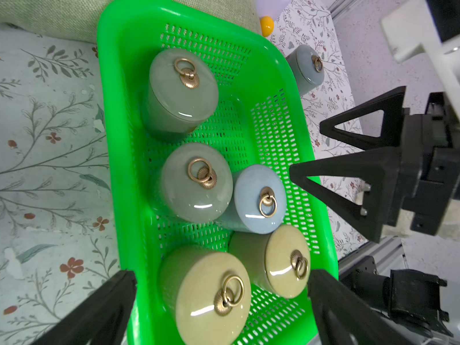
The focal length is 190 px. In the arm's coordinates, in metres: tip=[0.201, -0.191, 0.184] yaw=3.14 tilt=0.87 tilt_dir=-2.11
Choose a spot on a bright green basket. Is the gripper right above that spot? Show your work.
Bright green basket: pixel (256, 127)
Spot straight below the gripper: (155, 245)
Error right in the image: about 0.159 m
Error up in the image: about 0.181 m
Image right, in the arm's axes = (cos(yaw), sin(yaw)) = (cos(3.14), sin(3.14)) = (-1.000, 0.002)
Image up, in the arm's axes = (-sin(yaw), cos(yaw)) = (-0.002, -1.000)
Move = error right * image right + error up * image up = 0.159 * (-1.000, 0.002) + 0.181 * (-0.002, -1.000) = (-0.159, -0.181) m
Goal = tip + move = (0.201, -0.191) + (-0.159, -0.181) = (0.042, -0.372) m
Length of the move = sqrt((-0.159)^2 + (-0.181)^2) = 0.241 m
Lined up (within 0.02 m)? 0.241 >= 0.02, so no
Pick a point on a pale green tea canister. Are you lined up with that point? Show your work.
Pale green tea canister: pixel (181, 97)
Spot straight below the gripper: (155, 245)
Error right in the image: about -0.004 m
Error up in the image: about 0.139 m
Image right, in the arm's axes = (cos(yaw), sin(yaw)) = (cos(3.14), sin(3.14)) = (-1.000, 0.002)
Image up, in the arm's axes = (-sin(yaw), cos(yaw)) = (-0.002, -1.000)
Move = error right * image right + error up * image up = -0.004 * (-1.000, 0.002) + 0.139 * (-0.002, -1.000) = (0.004, -0.139) m
Goal = tip + move = (0.201, -0.191) + (0.004, -0.139) = (0.205, -0.330) m
Length of the move = sqrt(0.004^2 + (-0.139)^2) = 0.139 m
Lined up (within 0.02 m)? 0.139 >= 0.02, so no
